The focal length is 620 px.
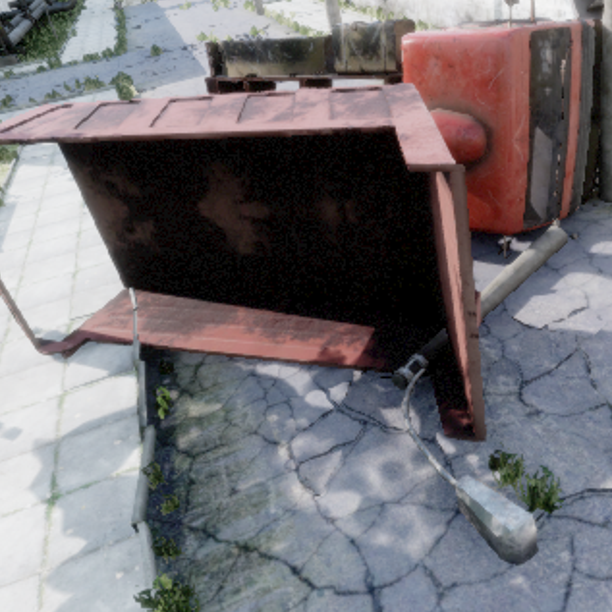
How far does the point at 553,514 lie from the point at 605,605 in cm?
96

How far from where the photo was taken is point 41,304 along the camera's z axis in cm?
1158

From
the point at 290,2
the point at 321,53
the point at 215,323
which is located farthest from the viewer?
the point at 290,2

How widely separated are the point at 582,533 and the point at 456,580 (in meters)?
1.22

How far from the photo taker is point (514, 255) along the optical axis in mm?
9468

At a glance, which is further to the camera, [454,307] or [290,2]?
[290,2]

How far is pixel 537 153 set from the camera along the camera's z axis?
30.7 ft

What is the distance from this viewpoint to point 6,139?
820 cm

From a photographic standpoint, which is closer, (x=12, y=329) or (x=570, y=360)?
(x=570, y=360)

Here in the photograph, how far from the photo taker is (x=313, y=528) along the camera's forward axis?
6036 mm

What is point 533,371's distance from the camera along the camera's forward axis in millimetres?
7054

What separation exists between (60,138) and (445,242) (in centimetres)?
469

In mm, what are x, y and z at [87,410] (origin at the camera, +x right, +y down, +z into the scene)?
(-2763, 1389, 8598)

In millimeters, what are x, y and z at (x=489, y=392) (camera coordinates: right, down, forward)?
(2187, 1033, 7007)

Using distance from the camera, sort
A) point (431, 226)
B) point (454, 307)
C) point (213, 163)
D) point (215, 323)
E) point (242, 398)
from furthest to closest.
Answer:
1. point (215, 323)
2. point (213, 163)
3. point (242, 398)
4. point (431, 226)
5. point (454, 307)

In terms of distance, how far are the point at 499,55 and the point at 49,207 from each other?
11601 millimetres

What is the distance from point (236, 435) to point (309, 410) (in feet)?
2.96

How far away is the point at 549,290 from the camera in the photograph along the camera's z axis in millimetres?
8460

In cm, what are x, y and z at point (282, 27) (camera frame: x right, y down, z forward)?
(-91, -1434, 3338)

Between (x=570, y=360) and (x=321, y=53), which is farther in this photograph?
(x=321, y=53)

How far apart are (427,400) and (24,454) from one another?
496 cm

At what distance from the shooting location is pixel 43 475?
770 centimetres

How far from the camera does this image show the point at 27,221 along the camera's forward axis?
50.5ft
